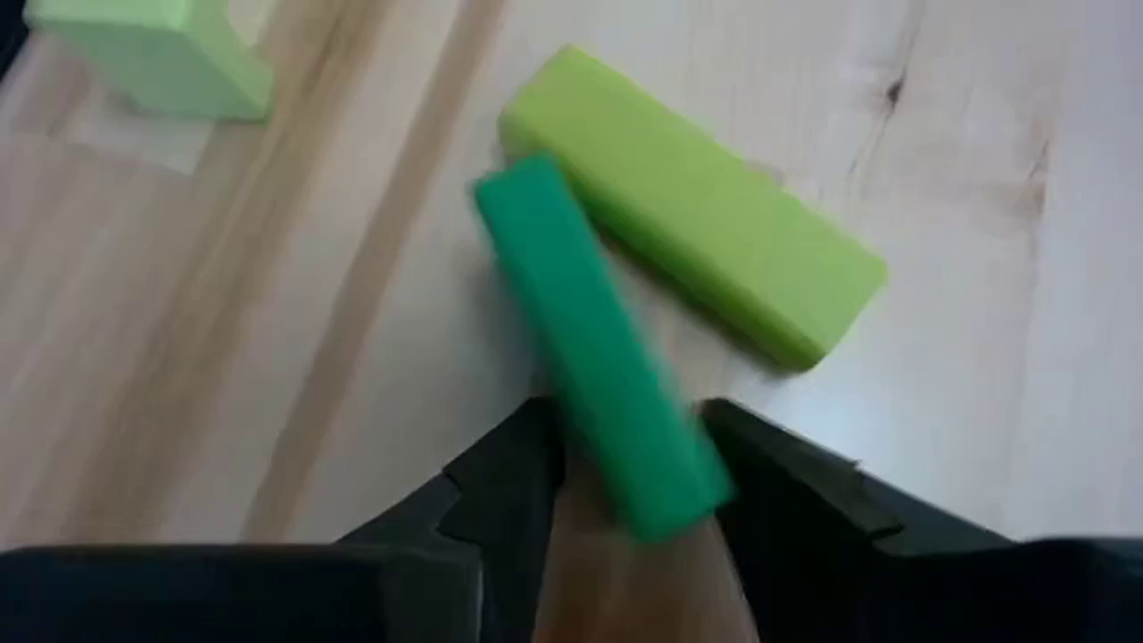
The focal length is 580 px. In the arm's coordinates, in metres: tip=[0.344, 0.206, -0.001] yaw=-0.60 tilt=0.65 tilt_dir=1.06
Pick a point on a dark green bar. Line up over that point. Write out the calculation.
Dark green bar: at (599, 374)
Spot straight below the gripper: (636, 423)
Gap right in the image ≈ -0.006 m
Gap up in the image ≈ 0.005 m
Image right, in the arm's axes = (cos(yaw), sin(yaw)) = (cos(-0.60), sin(-0.60)) = (0.825, -0.565)
Image up, in the arm's axes = (-sin(yaw), cos(yaw)) = (0.565, 0.825)
Move = gap right × image right + gap up × image up = -0.006 × (0.825, -0.565) + 0.005 × (0.565, 0.825) = (-0.002, 0.008) m
Target = tip + move = (0.344, 0.206) + (-0.002, 0.008) = (0.342, 0.214) m
Distance to move = √((-0.002)² + 0.008²) = 0.008 m
Lined up already (within 0.02 m)? 0.008 < 0.02, so yes
